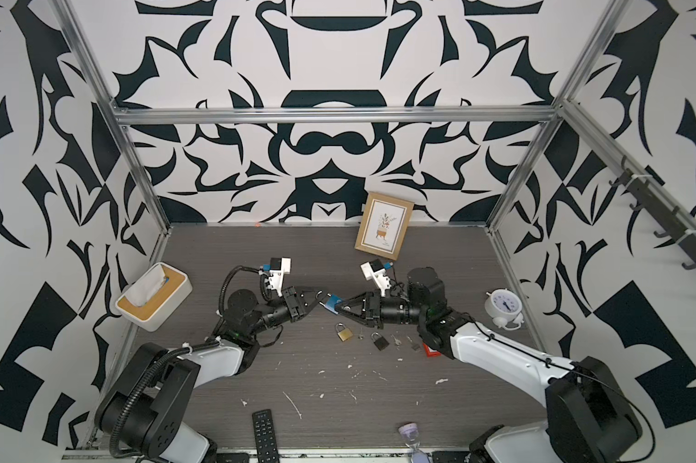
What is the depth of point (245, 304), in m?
0.663
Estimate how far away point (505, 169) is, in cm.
112.9
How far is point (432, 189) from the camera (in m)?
1.186
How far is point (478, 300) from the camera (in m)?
1.055
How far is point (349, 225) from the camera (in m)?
1.286
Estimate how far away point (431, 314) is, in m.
0.666
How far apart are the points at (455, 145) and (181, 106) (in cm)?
80.3
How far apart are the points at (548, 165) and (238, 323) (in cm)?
98.3
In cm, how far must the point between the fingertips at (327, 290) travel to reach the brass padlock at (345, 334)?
24.6
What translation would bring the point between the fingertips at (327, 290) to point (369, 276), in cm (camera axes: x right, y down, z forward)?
9.2, -3.3, -1.1
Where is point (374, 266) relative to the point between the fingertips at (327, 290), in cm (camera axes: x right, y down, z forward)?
10.4, -5.6, -0.3
